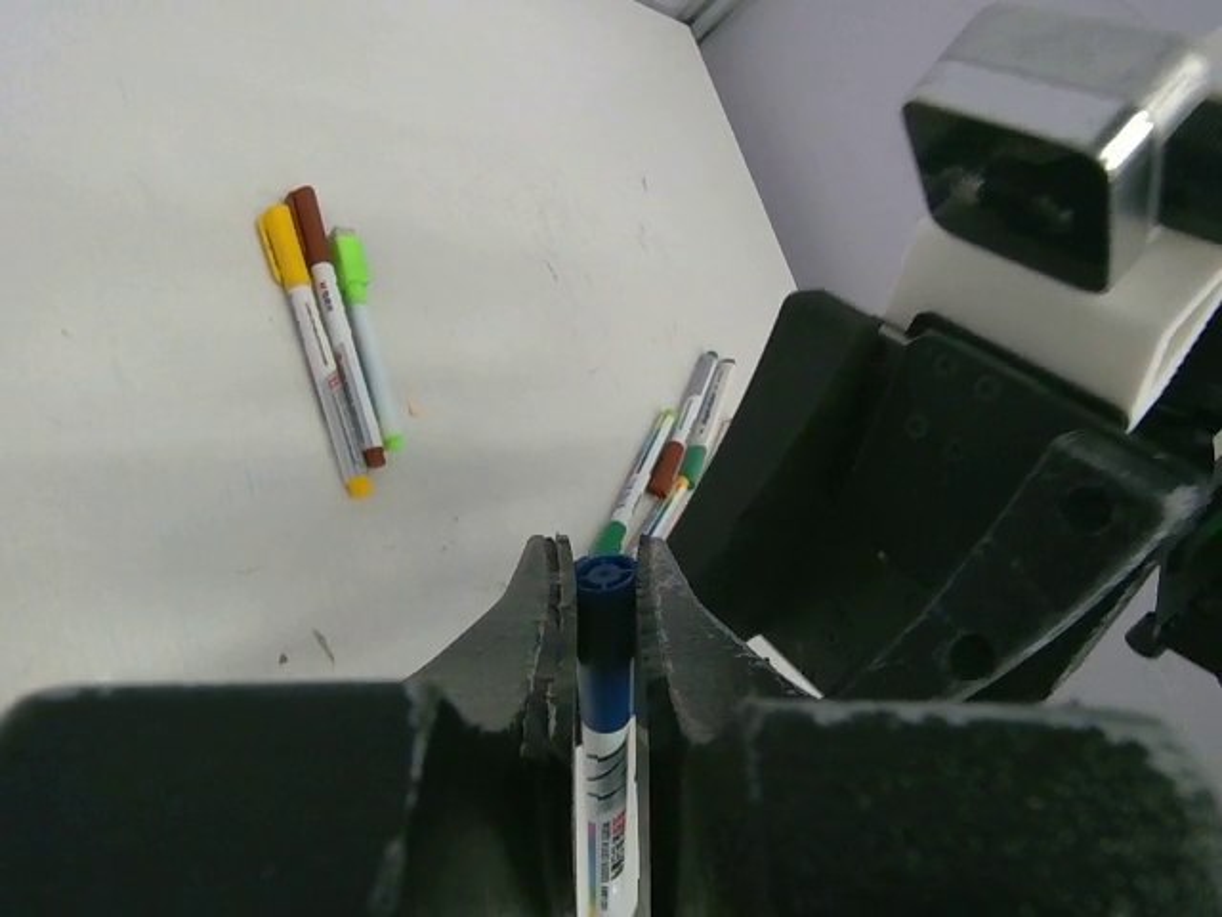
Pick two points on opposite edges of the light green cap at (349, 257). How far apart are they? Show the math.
Actual size ≈ 3.8 cm
Opposite edges: (342, 228), (361, 304)
Size in the image = √((361 − 342)² + (304 − 228)²) = 78 px
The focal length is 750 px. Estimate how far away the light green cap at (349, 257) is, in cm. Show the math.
Depth = focal length × actual size / size in the image = 750 × 3.8 / 78 = 36.5 cm
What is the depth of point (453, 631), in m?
0.34
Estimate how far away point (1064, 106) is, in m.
0.11
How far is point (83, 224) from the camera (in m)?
0.29
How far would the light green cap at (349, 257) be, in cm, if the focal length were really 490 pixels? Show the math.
Depth = focal length × actual size / size in the image = 490 × 3.8 / 78 = 23.9 cm
